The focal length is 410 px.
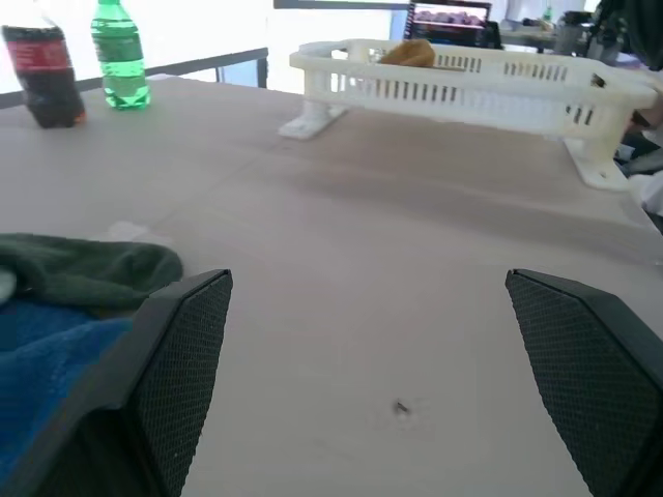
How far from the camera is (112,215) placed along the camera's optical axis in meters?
0.331

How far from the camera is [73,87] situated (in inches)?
20.02

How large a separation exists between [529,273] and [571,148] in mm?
509

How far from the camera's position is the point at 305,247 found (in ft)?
0.976

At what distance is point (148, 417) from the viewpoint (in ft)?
0.196

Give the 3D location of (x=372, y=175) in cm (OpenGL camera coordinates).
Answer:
(4.3, 7.7, -42.2)

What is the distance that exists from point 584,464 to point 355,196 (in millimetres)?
317

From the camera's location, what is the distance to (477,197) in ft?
1.274

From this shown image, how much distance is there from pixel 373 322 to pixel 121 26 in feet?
1.803

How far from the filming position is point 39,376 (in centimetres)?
17.0

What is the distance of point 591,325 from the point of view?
2.79 inches

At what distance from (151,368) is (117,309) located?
0.193 m

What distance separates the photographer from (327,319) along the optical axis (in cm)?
23.5

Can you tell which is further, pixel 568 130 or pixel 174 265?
pixel 568 130

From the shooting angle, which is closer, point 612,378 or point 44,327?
point 612,378

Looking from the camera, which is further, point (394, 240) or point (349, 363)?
point (394, 240)

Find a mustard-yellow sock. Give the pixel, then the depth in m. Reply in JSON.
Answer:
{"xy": [412, 51], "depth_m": 0.523}

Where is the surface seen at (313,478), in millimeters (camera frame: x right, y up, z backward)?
(-7, -89, -157)
